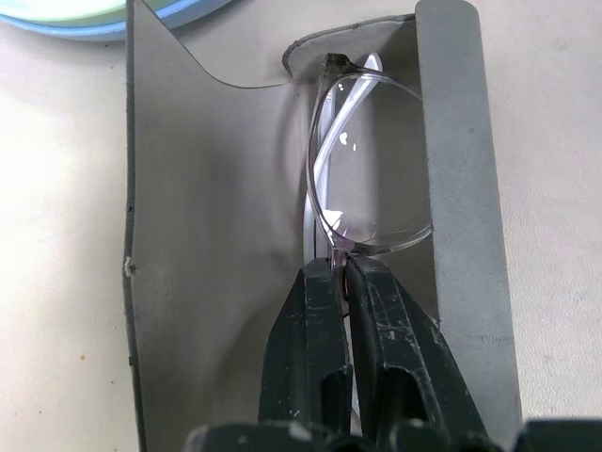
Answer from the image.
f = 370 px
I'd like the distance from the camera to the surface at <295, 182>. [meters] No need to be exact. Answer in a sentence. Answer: The camera sees the surface at <295, 182> at a depth of 0.13m.
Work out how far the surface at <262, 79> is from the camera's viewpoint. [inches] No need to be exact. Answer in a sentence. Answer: From where the picture was taken, the surface at <262, 79> is about 6in away.
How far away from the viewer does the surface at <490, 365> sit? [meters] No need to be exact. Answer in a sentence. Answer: The z-distance from the camera to the surface at <490, 365> is 0.09m.
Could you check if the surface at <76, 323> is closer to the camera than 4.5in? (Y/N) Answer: N
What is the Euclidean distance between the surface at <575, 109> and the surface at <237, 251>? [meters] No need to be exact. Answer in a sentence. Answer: The estimated distance from the surface at <237, 251> to the surface at <575, 109> is 0.12m.
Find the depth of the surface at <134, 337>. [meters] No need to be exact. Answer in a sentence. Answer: In camera coordinates, the surface at <134, 337> has a depth of 0.07m.
